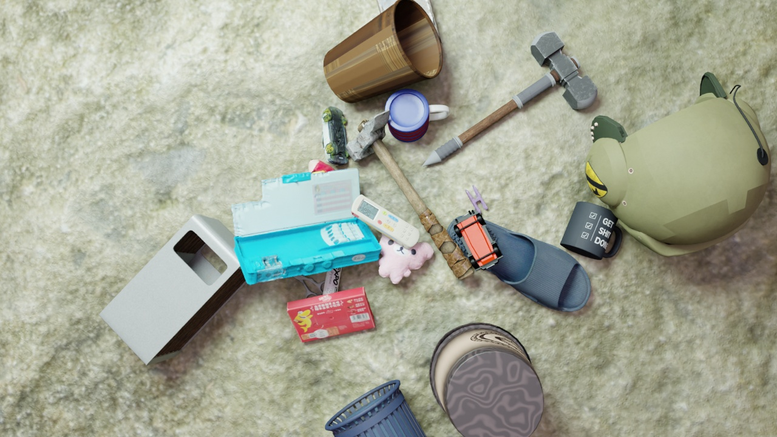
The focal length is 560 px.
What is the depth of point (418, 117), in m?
0.93
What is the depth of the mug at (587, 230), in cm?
93.9
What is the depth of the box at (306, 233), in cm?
92.2
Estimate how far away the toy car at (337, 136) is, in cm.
99.6
